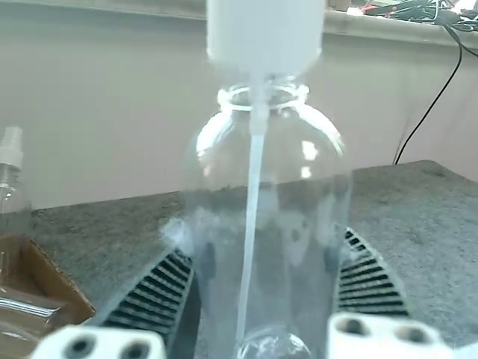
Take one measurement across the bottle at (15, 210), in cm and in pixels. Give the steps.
Real size ≈ 12.3 cm
Opposite edges: (15, 127), (15, 268)
Size in the image = 268 - 127 = 141 px
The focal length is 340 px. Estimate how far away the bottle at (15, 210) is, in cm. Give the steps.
Distance = focal length × real size / size in the image = 340 × 12.3 / 141 = 29.7 cm
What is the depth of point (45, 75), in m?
0.369
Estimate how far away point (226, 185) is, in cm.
9.1
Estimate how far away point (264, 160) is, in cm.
8.8
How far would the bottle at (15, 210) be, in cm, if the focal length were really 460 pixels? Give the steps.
Distance = focal length × real size / size in the image = 460 × 12.3 / 141 = 40.1 cm
